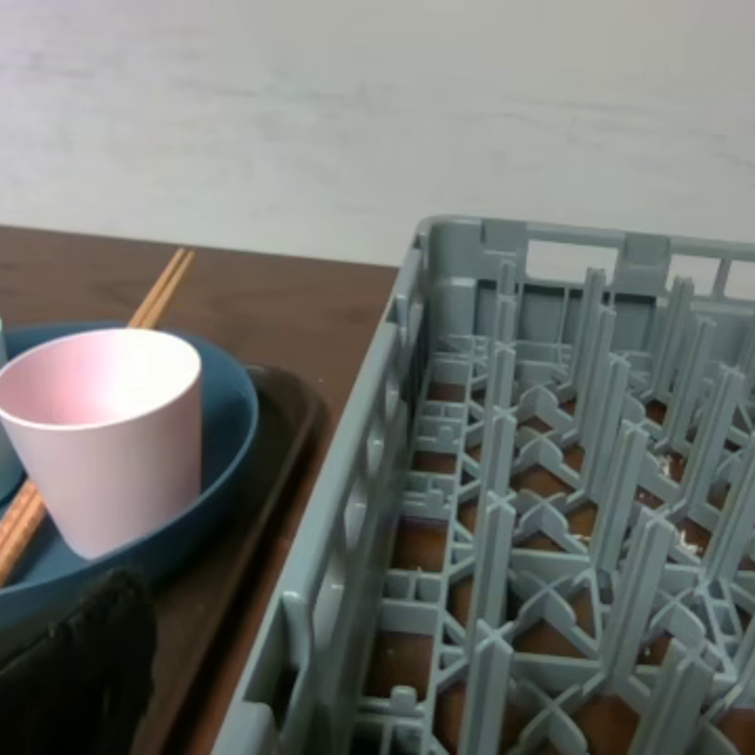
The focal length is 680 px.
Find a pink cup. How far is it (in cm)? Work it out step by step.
Location: (97, 397)
Opposite edges: (71, 335), (168, 521)
Size in the image = √((168 - 71)² + (521 - 335)²) = 210 px
Real size ≈ 9.1 cm
Depth = focal length · real size / size in the image = 680 · 9.1 / 210 = 29.5 cm
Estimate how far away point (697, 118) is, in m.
0.520
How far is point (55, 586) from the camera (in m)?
0.234
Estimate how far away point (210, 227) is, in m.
0.603
